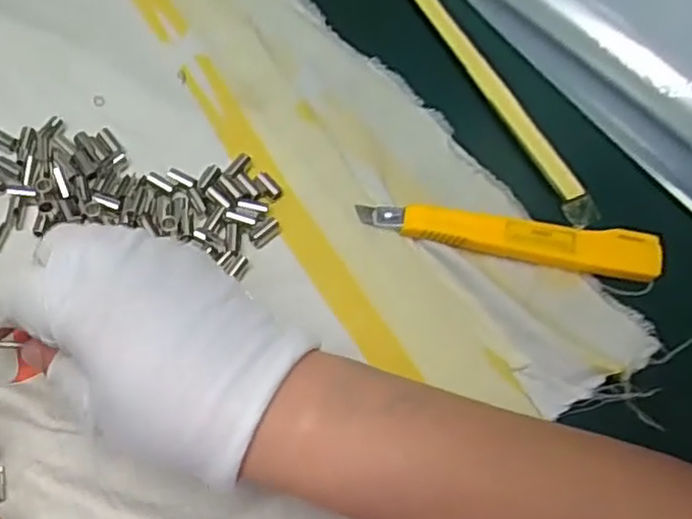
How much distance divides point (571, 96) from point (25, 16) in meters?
0.292

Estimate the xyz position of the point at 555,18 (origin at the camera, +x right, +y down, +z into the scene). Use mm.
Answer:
(100, -119, 399)

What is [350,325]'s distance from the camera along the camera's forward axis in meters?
0.304

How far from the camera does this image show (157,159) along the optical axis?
323mm

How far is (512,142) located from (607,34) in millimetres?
73

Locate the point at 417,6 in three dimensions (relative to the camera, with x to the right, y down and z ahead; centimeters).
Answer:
(3.2, -13.3, 39.9)

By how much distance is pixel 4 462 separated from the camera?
0.243 m

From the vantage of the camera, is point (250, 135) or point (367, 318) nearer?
point (367, 318)

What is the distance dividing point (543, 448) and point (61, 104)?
0.897 ft

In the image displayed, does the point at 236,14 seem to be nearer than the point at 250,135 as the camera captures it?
No

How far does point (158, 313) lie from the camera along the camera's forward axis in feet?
0.680

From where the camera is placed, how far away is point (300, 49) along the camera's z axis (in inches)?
14.76

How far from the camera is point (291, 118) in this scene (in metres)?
0.352

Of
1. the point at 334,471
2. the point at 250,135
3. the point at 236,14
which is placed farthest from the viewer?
the point at 236,14

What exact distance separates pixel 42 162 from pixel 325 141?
14.3 cm

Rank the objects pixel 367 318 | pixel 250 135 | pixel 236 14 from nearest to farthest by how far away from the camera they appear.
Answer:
1. pixel 367 318
2. pixel 250 135
3. pixel 236 14

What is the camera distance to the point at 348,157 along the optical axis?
349mm

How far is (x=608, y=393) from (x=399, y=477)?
0.131 m

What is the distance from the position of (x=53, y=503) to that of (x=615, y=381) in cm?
24.2

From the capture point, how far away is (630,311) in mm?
330

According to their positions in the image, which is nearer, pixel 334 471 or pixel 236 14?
pixel 334 471

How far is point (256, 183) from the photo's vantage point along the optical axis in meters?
0.326

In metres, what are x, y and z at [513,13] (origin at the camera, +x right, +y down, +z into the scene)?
(0.081, -0.126, 0.406)
